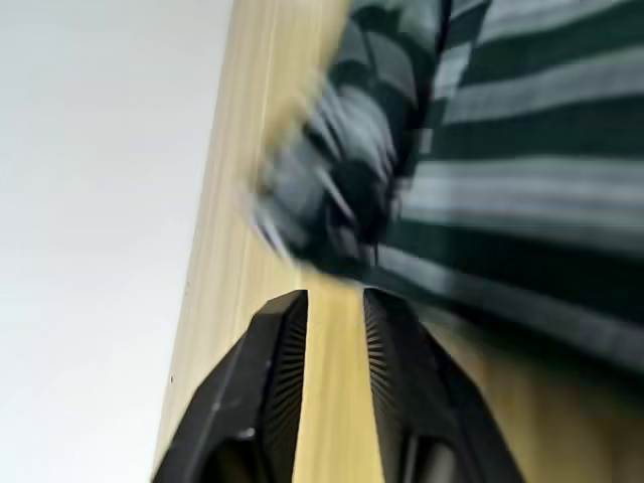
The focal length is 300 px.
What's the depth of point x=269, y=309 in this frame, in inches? It's 3.0in away.
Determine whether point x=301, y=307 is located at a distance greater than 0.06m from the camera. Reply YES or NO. YES.
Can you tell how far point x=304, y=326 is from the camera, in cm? I'd say 8.6cm.
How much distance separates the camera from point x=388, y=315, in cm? Maybe 7.3cm.
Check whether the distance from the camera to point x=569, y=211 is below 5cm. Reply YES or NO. NO.
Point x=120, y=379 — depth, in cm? Roughly 47.1cm from the viewpoint.
